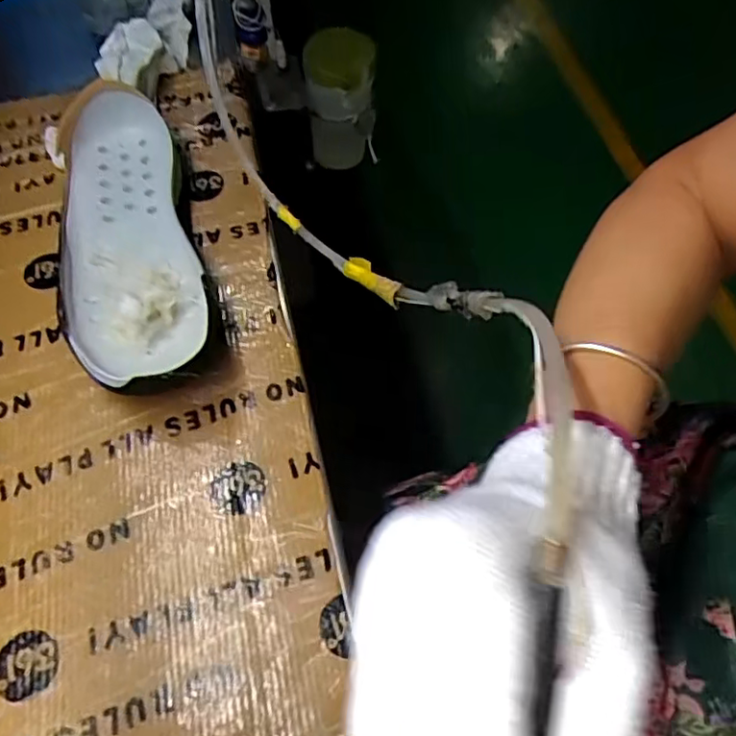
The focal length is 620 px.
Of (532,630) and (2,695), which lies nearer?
(532,630)

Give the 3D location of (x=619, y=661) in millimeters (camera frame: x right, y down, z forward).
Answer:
(68, 79, 168)

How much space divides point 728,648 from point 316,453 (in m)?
0.235

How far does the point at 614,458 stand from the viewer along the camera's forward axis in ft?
0.741

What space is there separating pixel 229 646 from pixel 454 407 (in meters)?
0.967

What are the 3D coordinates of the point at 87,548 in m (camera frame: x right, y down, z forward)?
(-0.162, 0.104, 0.360)

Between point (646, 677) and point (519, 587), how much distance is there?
0.154ft

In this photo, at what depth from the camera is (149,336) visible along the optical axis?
402mm

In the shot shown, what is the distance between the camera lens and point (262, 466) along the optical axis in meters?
0.386

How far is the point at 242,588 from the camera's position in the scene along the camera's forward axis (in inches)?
13.68

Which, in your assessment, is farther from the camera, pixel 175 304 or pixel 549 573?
pixel 175 304

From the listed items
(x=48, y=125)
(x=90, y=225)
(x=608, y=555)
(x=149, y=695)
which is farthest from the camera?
(x=48, y=125)

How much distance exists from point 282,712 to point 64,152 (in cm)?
41.9

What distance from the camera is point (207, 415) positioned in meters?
0.403

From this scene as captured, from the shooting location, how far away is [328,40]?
0.630 meters

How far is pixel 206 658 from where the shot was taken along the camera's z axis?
0.331 metres

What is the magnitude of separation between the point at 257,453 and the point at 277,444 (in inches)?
0.54

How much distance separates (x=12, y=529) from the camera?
1.202 feet

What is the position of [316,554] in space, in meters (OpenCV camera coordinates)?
(-0.029, 0.107, 0.356)

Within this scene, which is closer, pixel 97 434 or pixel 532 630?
pixel 532 630

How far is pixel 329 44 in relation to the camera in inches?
24.77

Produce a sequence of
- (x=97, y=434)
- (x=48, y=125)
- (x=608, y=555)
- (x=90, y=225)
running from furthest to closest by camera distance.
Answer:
(x=48, y=125) > (x=90, y=225) > (x=97, y=434) > (x=608, y=555)

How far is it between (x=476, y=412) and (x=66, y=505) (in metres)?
0.988
